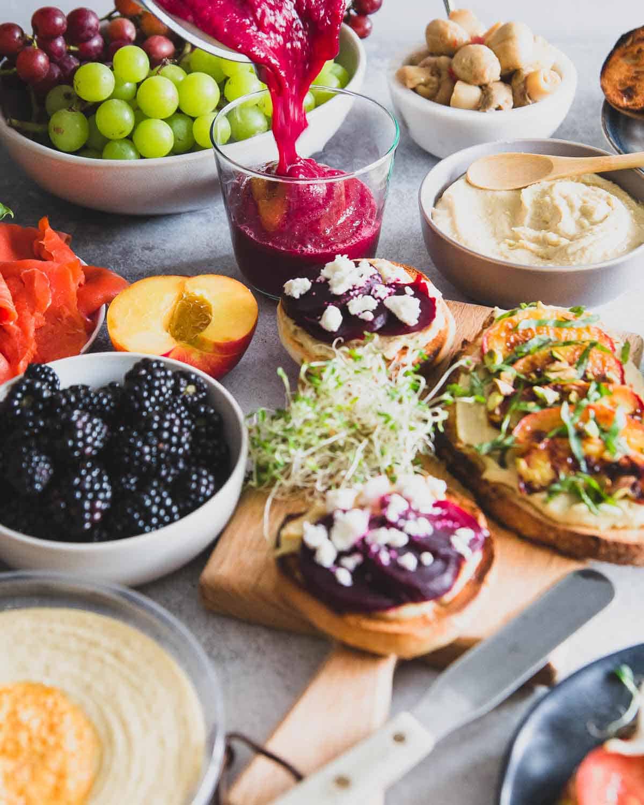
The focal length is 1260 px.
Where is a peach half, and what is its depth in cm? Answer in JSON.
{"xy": [186, 320], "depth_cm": 62.4}
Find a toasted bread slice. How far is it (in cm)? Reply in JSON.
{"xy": [402, 619], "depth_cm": 49.9}
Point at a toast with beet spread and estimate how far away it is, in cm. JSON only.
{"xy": [387, 565], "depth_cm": 49.9}
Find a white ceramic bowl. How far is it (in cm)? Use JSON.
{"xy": [477, 125], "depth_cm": 73.1}
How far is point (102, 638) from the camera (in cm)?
49.6
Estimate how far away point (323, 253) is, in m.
0.642
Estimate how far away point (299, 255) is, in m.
0.641
